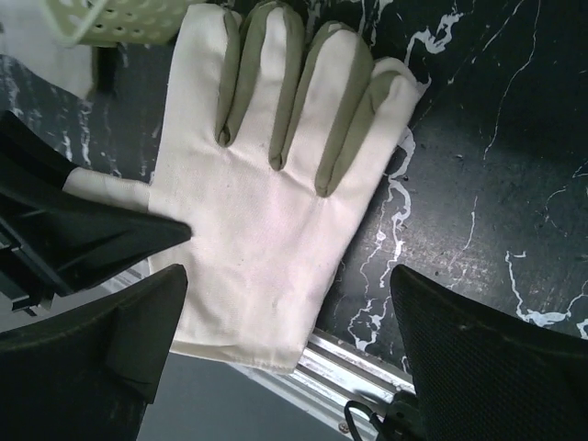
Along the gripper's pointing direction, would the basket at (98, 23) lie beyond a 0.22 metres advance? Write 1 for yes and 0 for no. 0
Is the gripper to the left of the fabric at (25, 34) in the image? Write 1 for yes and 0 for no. 0
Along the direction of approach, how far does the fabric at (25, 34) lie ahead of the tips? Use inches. It's 12.3 inches.
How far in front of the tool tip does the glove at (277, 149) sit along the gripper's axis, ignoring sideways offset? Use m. 0.088 metres from the fingertips.
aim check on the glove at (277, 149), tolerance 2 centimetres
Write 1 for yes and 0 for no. 1
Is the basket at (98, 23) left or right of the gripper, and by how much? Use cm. 12.3 centimetres left, approximately.
